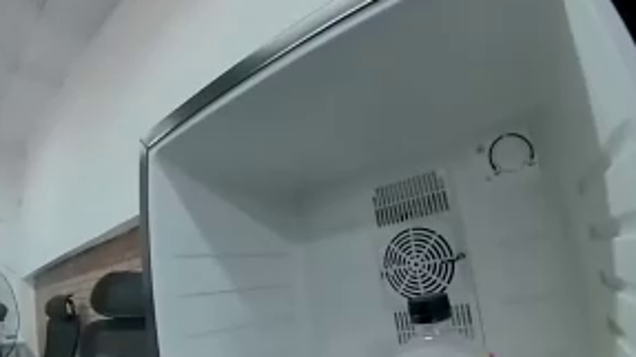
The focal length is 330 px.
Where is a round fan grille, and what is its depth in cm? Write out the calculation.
Pixel: (415, 262)
Opposite edges: (384, 262), (455, 262)
Size in pixels = 455 - 384 = 71 px
True size: about 8.1 cm
Depth = focal length * true size / size in pixels = 330 * 8.1 / 71 = 37.6 cm
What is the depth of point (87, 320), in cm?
198.1
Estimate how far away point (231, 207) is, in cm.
39.2
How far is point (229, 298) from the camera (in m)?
0.358
